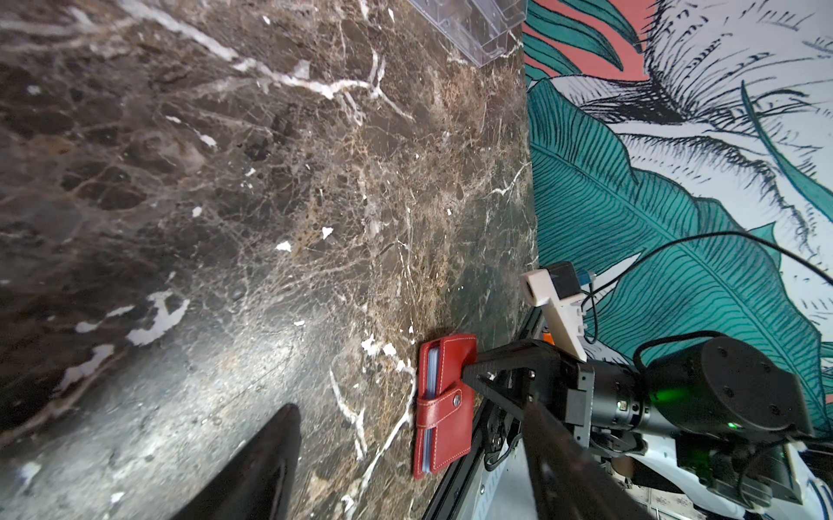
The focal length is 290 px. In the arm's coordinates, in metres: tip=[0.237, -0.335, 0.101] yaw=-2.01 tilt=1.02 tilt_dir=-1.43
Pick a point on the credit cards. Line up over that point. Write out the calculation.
Credit cards: at (434, 374)
Where the gripper would land: (265, 364)
Error right in the image ~ 0.146 m
Error up in the image ~ -0.048 m
Image right, in the arm's axes = (cos(yaw), sin(yaw)) = (cos(-2.01), sin(-2.01)) = (-0.425, -0.905)
Image up, in the arm's axes = (-sin(yaw), cos(yaw)) = (0.905, -0.425)
Move = error right * image right + error up * image up = 0.146 * (-0.425, -0.905) + (-0.048) * (0.905, -0.425) = (-0.105, -0.112) m
New position = tip + move = (0.237, -0.335) + (-0.105, -0.112) = (0.132, -0.447) m
Distance to move = sqrt((-0.105)**2 + (-0.112)**2) = 0.154 m
Lined up already (within 0.02 m)? 0.154 >= 0.02, so no
